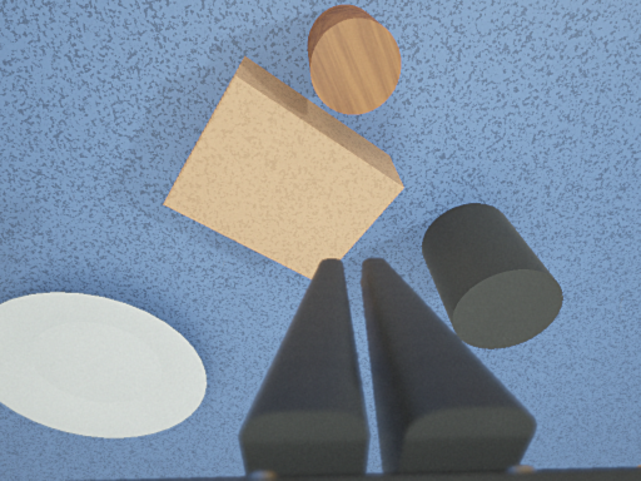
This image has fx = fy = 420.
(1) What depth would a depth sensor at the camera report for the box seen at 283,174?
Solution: 213 millimetres.
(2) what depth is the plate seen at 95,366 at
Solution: 348 millimetres.
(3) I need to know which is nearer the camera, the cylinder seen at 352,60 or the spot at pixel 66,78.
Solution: The cylinder seen at 352,60.
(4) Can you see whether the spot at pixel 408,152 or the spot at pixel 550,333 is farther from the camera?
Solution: The spot at pixel 550,333.
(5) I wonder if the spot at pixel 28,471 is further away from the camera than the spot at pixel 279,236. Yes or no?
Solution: Yes.
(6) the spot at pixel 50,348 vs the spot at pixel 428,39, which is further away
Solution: The spot at pixel 50,348.
